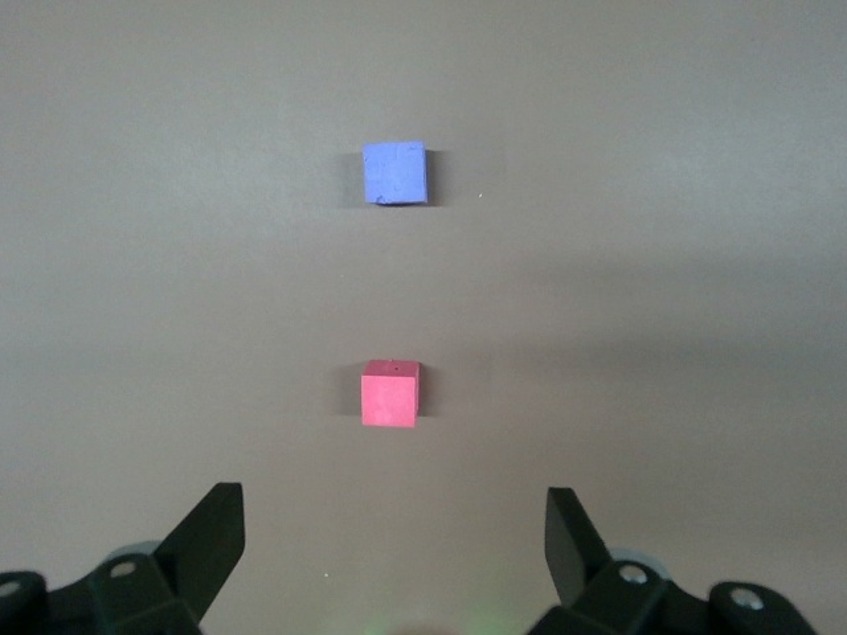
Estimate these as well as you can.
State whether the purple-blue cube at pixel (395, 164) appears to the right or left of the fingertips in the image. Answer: Left.
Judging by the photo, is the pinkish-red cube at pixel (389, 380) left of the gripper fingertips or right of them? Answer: Left.
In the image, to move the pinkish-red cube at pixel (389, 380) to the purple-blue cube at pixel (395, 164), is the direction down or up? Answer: Up.
